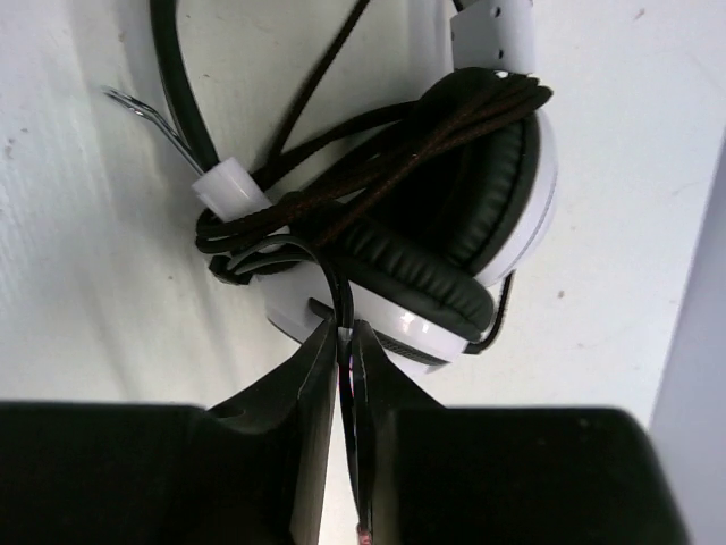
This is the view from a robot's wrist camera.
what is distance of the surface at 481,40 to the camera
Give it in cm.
18 cm from the camera.
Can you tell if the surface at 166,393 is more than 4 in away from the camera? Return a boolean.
True
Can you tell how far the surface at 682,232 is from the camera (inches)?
I'd say 17 in.
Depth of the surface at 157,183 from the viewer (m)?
Maybe 0.18 m.
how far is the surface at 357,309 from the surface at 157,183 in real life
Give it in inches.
They're about 4 in apart.
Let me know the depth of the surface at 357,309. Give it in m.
Estimated at 0.14 m.
